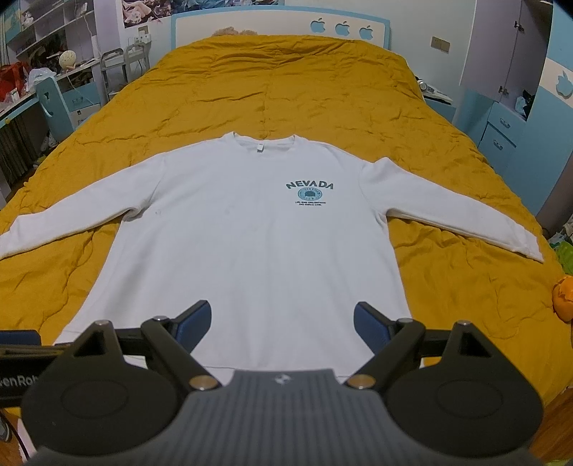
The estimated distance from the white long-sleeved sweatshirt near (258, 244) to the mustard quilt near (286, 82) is 1.04 metres.
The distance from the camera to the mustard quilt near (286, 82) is 1.14 metres.
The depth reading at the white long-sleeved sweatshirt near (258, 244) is 0.44 metres.
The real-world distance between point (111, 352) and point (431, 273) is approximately 0.44 metres.
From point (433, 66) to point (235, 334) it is 2.26 metres.
